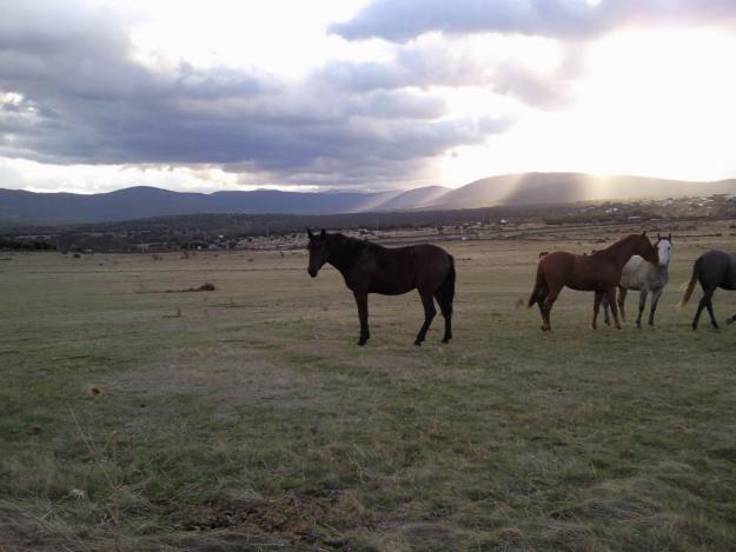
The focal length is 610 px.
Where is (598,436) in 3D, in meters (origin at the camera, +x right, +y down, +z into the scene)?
(2.55, 1.77, 6.75)

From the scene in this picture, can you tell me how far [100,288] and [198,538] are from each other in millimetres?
29899

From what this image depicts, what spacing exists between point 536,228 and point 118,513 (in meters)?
77.8

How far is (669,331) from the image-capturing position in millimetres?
13805

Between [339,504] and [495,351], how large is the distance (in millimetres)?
6990

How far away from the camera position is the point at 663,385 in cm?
894

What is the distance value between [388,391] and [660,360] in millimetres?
5183

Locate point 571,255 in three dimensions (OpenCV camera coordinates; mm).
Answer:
(4673, -459, 14023)

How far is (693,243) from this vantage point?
1756 inches

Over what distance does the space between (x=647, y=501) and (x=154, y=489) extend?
430cm

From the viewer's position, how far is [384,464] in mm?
5980

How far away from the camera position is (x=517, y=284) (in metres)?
29.7

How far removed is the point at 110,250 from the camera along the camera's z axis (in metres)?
73.2

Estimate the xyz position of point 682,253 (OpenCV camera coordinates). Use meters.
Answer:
(19.89, -1.42, 38.69)

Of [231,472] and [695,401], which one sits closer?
[231,472]

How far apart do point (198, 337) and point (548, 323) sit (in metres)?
7.97

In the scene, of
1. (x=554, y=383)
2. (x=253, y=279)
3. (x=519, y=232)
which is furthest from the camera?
(x=519, y=232)

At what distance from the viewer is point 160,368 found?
34.2ft

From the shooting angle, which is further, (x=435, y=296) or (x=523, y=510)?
(x=435, y=296)

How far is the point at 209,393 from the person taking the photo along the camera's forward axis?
8.75 metres

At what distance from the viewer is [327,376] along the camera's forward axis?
31.9ft

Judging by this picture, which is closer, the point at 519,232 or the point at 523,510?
the point at 523,510

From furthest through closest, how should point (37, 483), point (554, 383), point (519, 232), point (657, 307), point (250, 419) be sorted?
point (519, 232), point (657, 307), point (554, 383), point (250, 419), point (37, 483)
